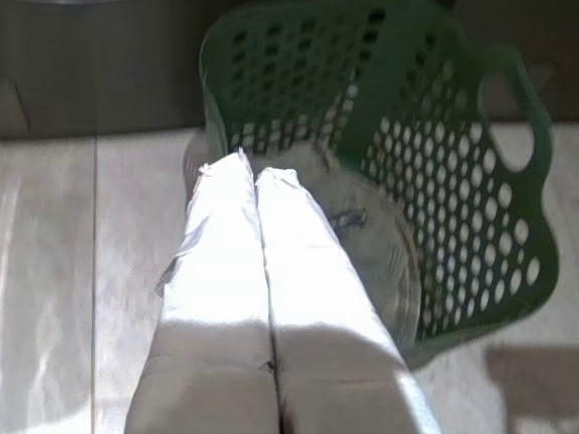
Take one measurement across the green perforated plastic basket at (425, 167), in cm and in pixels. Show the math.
True span ≈ 39.8 cm
Edge pixels: (266, 2), (549, 296)
Span in the image = √((549 - 266)² + (296 - 2)²) = 408 px
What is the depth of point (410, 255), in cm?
82.1
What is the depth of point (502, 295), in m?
0.641
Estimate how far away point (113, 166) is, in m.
0.958
